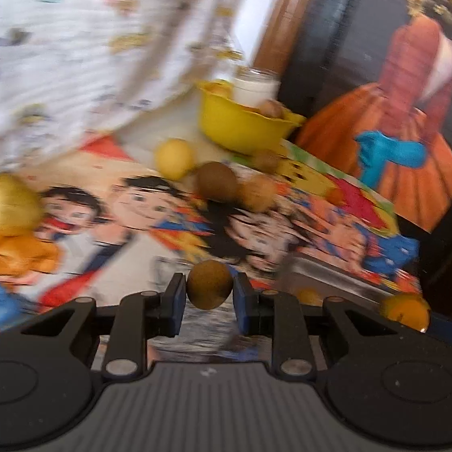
Query: Which direction, left or right as seen by the camera, moves the white jar horizontally farther from the large green-yellow fruit at (174, 155)?
Result: Right
Query: Shove the large green-yellow fruit at (174, 155) toward the white jar: does it go left or right in this picture?
Result: Right
Query: Cropping away the upper part of the picture bit by bit, which of the white jar or the large green-yellow fruit at (174, 155) is the last to remain?
Result: The large green-yellow fruit
